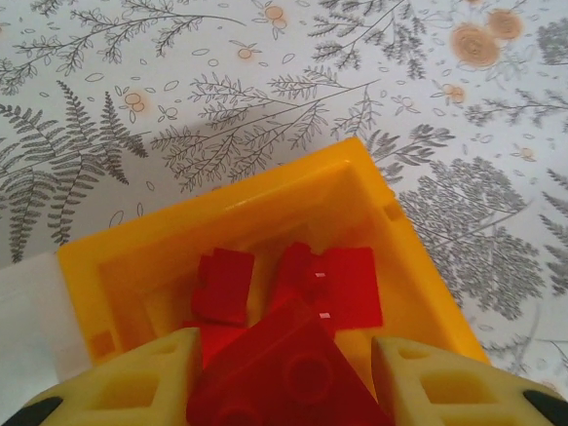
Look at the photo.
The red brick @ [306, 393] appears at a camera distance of 0.077 meters.
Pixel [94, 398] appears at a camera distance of 0.064 meters.
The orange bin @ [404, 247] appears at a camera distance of 0.145 meters.
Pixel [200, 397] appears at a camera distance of 0.072 meters.
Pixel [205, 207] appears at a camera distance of 0.135 meters.
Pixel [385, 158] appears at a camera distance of 0.247 meters.
